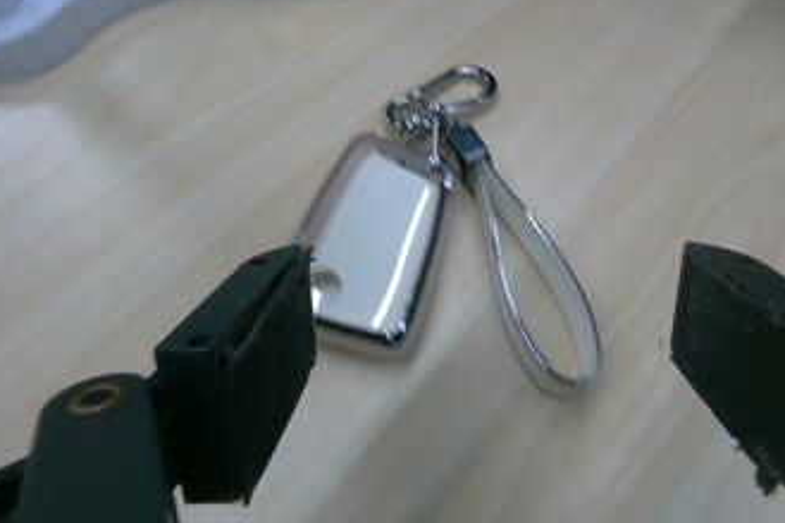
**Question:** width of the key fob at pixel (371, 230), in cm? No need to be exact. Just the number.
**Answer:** 4

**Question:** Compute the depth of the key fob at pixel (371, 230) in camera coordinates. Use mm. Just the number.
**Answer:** 153

